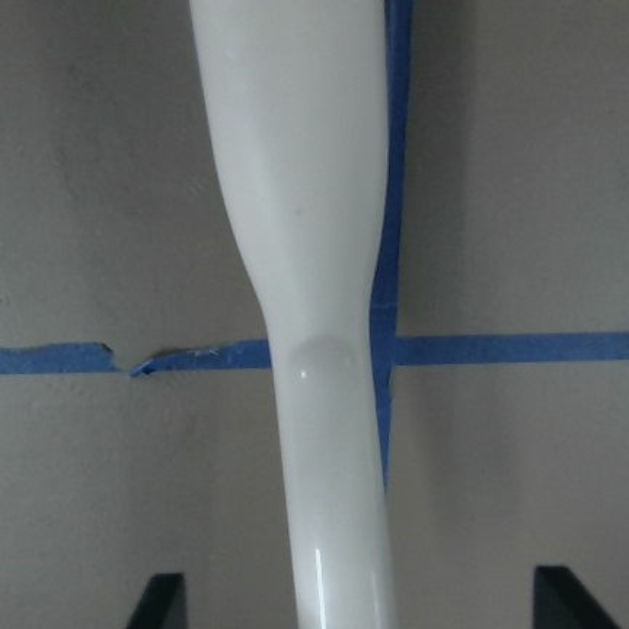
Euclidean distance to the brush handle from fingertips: 11.6 centimetres.
